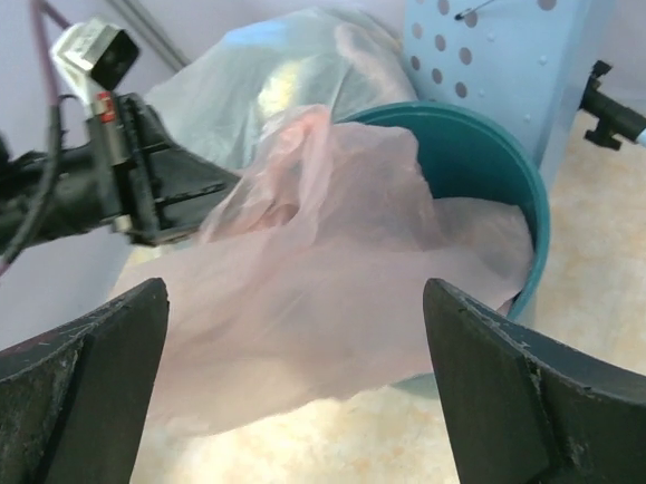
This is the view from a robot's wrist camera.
Relative distance to fingertips: is the pale-pink trash bag @ (276,334) or the teal trash bin @ (475,165) closer? Answer: pale-pink trash bag
